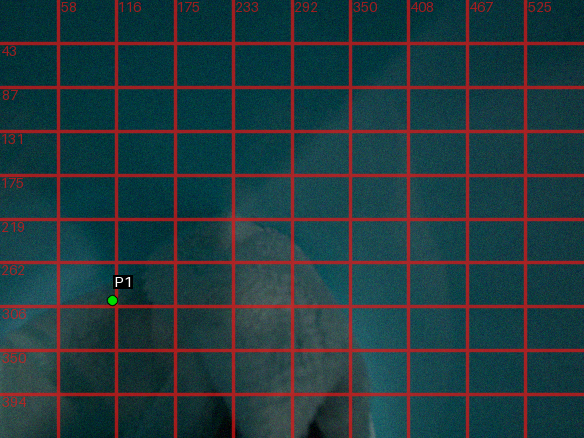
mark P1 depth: 8.1cm.
